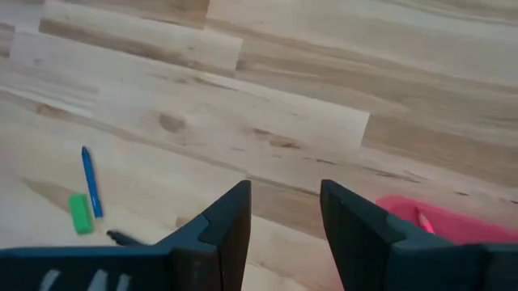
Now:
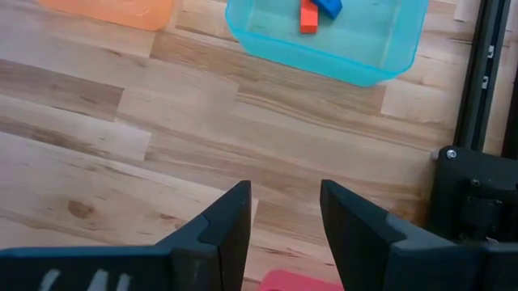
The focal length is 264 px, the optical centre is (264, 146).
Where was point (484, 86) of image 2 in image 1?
out of view
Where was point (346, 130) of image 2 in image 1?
[495, 23]
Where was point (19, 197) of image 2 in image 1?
[115, 111]
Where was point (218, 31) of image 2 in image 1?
out of view
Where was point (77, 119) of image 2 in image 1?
[166, 29]
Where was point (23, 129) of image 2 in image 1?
[116, 43]
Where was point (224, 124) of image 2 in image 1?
[329, 25]
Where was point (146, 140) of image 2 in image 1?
[238, 46]
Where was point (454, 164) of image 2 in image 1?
out of view
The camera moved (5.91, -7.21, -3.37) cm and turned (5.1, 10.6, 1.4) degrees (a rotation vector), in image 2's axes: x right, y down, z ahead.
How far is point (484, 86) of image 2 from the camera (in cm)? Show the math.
In image 1: out of view, so can't triangulate
Depth ~ 29.1 cm
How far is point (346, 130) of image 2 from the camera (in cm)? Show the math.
In image 1: (495, 23)
Lens distortion: small
With the camera's turn undone = (495, 23) rotated by (-5.1, -10.6, -1.4) degrees = (412, 59)
Parallax in y = 59 - 130 = -71 px
Pixels from centre = 59 - 146 = -87 px
Depth = (focal length * move down - pixels from centre * move ahead) / parallax = (264 * (-7.21) - (-87) * (-3.37)) / (-71) = (-1903.44 - 293.19) / (-71) = -2196.63 / (-71) = 30.9 cm
